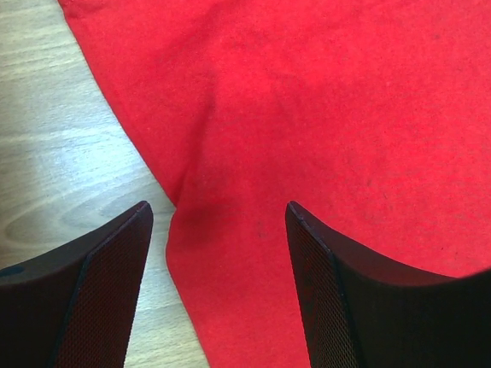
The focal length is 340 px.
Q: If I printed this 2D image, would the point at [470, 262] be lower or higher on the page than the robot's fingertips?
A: lower
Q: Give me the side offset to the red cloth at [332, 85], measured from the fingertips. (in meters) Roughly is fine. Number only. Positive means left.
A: -0.07
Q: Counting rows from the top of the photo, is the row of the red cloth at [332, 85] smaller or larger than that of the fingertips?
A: smaller
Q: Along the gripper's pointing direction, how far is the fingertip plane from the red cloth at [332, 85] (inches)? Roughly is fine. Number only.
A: 4
